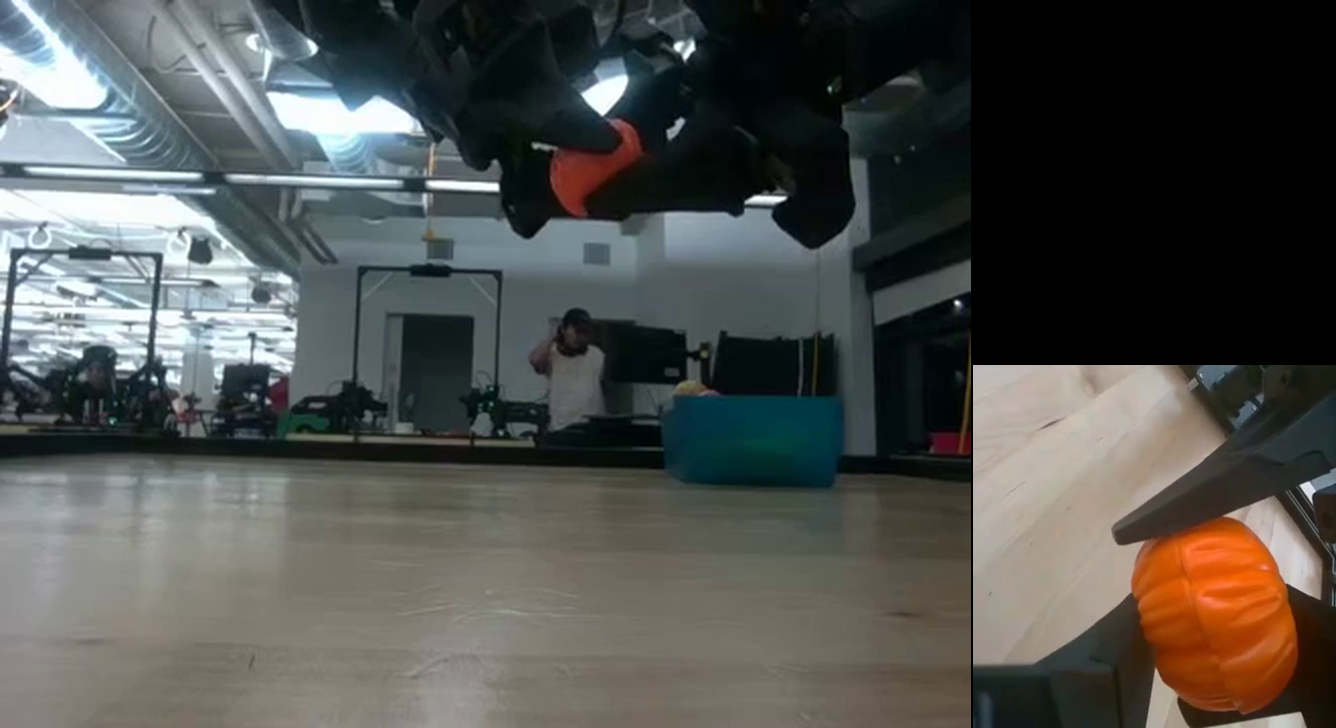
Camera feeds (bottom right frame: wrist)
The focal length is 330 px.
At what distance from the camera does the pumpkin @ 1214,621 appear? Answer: 7.6 centimeters
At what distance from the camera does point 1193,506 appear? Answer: 8.9 centimeters
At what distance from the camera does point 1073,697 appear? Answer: 4.3 centimeters
